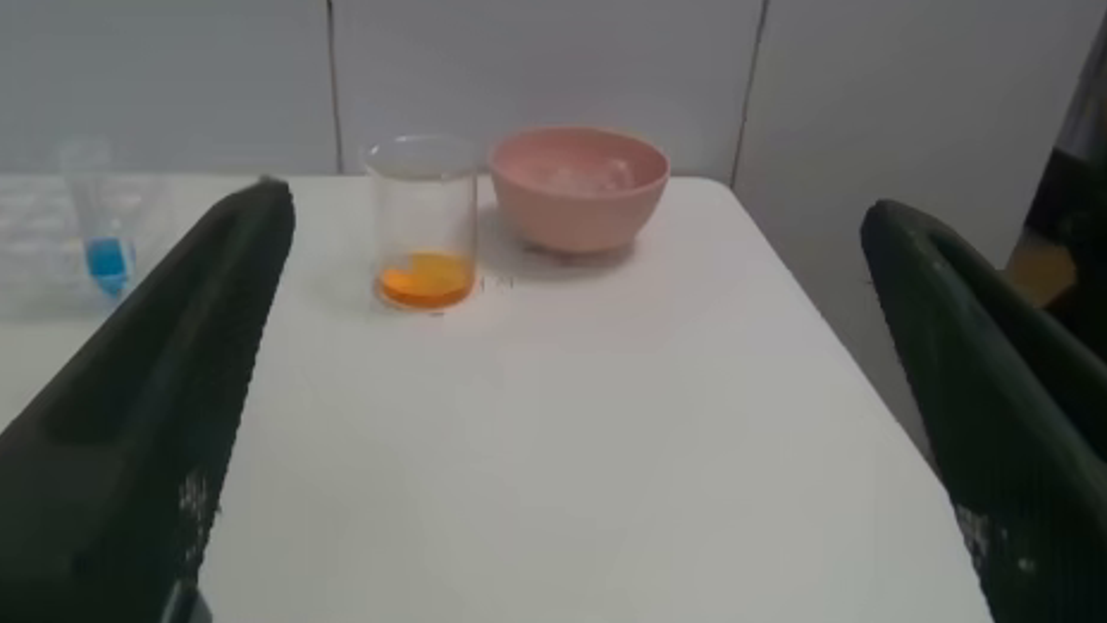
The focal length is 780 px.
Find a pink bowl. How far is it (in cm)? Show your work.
Position in the image: (569, 218)
Edges: (495, 189), (662, 189)
Size in the image = 662 - 495 = 167 px
Real size: about 12.8 cm
Distance from the camera = focal length * real size / size in the image = 780 * 12.8 / 167 = 59.8 cm
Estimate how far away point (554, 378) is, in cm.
49.9
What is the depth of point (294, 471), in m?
0.422
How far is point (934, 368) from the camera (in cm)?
10.1
